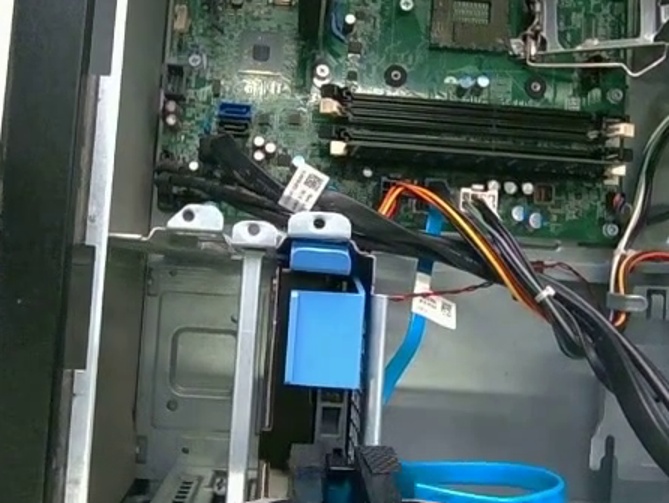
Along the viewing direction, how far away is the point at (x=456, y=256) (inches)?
10.2 inches
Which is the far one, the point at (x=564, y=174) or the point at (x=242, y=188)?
the point at (x=564, y=174)
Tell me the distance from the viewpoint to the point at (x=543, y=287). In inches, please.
10.1 inches
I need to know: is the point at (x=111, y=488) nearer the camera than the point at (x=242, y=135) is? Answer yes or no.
yes
